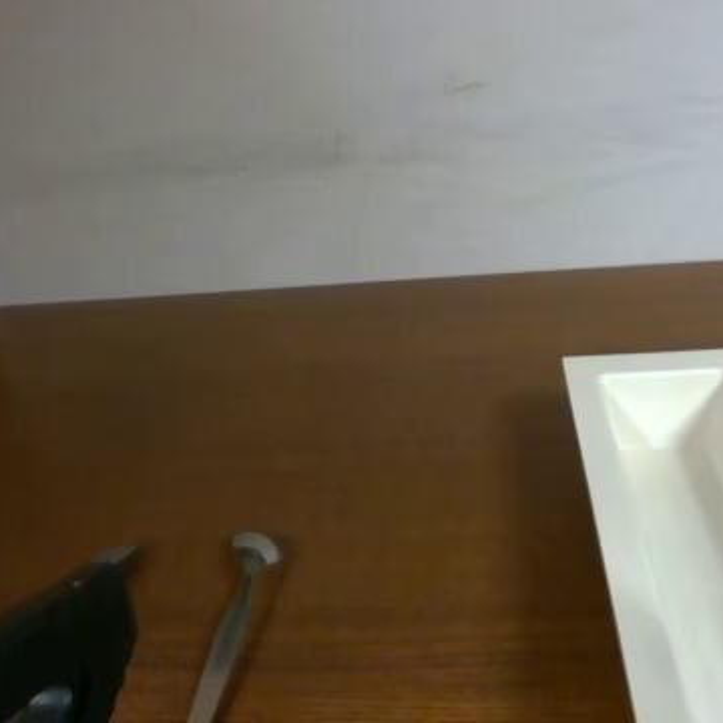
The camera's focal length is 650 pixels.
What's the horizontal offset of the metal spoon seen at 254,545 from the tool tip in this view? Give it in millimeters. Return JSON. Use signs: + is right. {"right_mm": -100}
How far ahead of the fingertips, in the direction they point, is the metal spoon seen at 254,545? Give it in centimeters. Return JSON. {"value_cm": 19}
